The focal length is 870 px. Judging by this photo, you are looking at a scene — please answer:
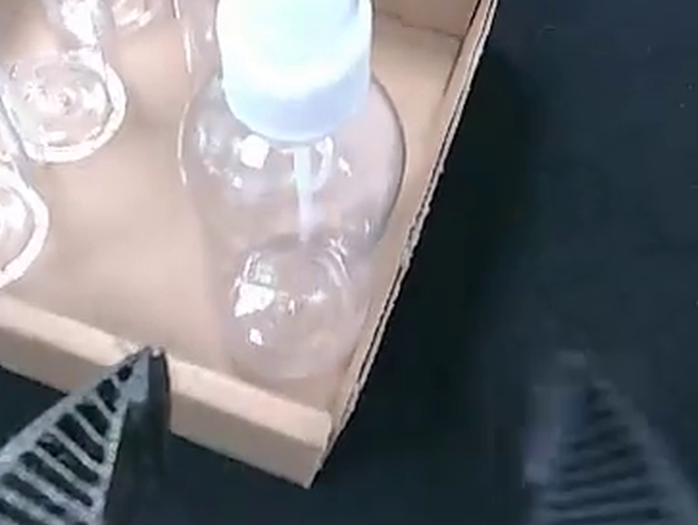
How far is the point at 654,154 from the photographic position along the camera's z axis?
0.255 meters

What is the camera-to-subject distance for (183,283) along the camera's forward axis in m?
0.235

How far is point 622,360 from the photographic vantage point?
0.231 meters

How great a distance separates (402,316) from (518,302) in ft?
0.100

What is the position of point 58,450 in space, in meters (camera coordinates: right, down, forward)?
(-0.036, 0.023, 0.105)

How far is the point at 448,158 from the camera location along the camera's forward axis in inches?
9.96

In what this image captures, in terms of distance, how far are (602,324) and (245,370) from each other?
9.4 centimetres

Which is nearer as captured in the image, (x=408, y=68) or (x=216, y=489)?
(x=216, y=489)

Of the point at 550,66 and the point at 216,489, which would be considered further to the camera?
the point at 550,66

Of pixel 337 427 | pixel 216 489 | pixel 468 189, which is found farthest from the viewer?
pixel 468 189

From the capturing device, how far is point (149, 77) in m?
0.263

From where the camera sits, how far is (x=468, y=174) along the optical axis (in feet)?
0.825

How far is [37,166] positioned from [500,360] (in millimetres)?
142

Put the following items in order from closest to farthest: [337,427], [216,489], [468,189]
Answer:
1. [337,427]
2. [216,489]
3. [468,189]

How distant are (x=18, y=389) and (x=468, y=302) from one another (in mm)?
121

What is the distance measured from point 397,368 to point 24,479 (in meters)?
0.138

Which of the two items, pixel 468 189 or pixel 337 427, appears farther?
pixel 468 189

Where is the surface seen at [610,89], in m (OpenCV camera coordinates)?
(0.076, -0.051, 0.264)

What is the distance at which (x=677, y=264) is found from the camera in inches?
9.52

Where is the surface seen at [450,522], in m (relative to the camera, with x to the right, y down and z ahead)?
(0.024, 0.062, 0.213)

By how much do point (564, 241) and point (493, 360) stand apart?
0.040m

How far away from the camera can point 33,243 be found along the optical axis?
237 millimetres

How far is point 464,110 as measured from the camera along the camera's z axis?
0.260 m
